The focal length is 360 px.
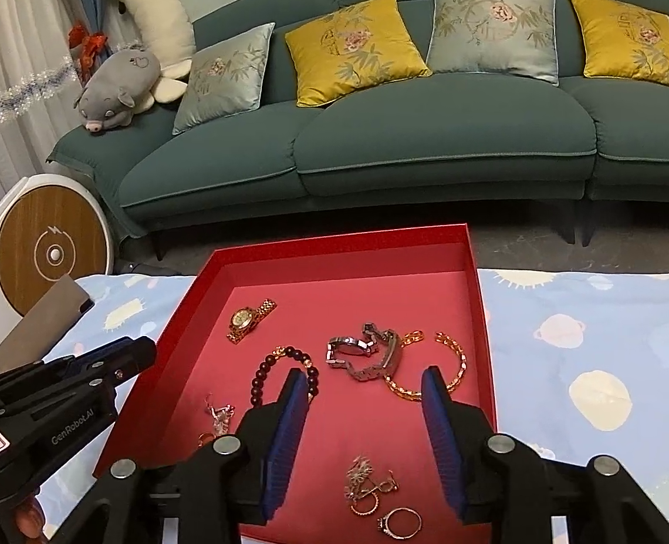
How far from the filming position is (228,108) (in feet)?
3.71

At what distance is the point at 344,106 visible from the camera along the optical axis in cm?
88.4

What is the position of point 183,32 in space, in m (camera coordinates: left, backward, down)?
(0.739, -1.328, -1.132)

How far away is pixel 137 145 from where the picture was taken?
113.8cm

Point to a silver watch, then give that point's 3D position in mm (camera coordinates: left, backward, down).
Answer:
(366, 353), at (-22, -252, 58)

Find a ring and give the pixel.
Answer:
(401,523)

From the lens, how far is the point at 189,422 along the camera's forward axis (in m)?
0.25

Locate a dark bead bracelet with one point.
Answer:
(263, 373)

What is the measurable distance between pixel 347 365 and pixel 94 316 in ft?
1.20

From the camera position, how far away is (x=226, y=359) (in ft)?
0.96

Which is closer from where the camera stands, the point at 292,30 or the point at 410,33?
the point at 410,33

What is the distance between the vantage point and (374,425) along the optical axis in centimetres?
21.4

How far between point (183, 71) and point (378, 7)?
0.84m

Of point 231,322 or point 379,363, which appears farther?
point 231,322

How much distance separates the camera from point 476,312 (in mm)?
225

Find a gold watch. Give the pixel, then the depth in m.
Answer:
(250, 319), 0.304 m

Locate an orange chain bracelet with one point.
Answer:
(442, 368)

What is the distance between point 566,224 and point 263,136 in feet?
2.88

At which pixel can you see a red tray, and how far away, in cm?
(450, 292), 28.5 cm

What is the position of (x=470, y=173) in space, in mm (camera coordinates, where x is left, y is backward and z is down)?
(-284, -706, -211)

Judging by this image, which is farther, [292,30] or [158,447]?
[292,30]

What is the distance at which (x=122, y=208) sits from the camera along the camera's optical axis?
3.602ft

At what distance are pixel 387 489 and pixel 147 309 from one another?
1.078 ft
